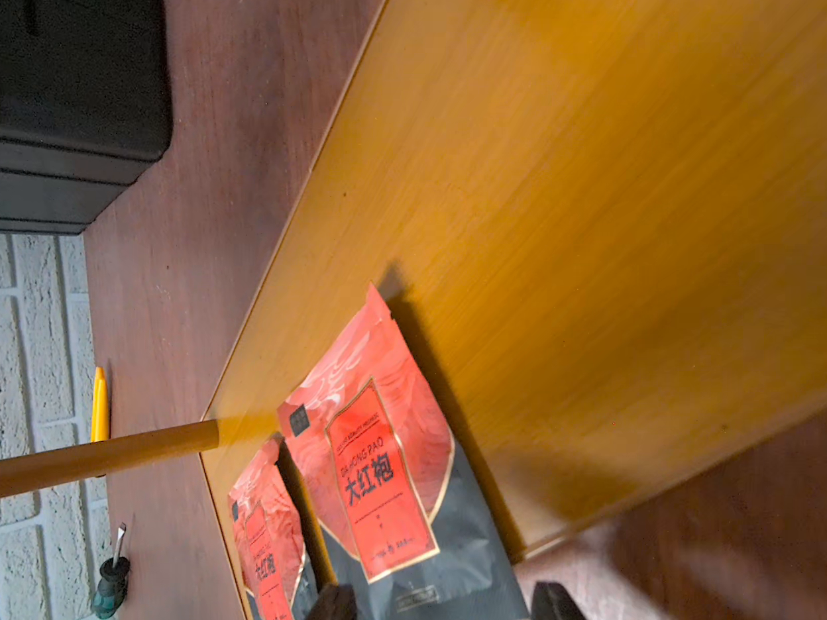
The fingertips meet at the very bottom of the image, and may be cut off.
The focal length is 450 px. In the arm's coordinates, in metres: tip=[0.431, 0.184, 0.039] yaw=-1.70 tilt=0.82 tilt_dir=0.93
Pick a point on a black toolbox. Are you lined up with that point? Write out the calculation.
Black toolbox: pixel (0, 99)
Spot straight below the gripper: (500, 576)
Gap right in the picture ≈ -0.263 m
Gap up in the picture ≈ 0.158 m
Picture right, in the arm's axes = (cos(yaw), sin(yaw)) = (cos(-1.70), sin(-1.70)) = (-0.129, -0.992)
Picture up, in the arm's axes = (-sin(yaw), cos(yaw)) = (0.992, -0.129)
Move = gap right × picture right + gap up × picture up = -0.263 × (-0.129, -0.992) + 0.158 × (0.992, -0.129) = (0.191, 0.241) m
Target = tip + move = (0.431, 0.184) + (0.191, 0.241) = (0.622, 0.425) m
Distance to move = √(0.191² + 0.241²) = 0.308 m
Lined up (within 0.02 m)? 0.308 ≥ 0.02, so no
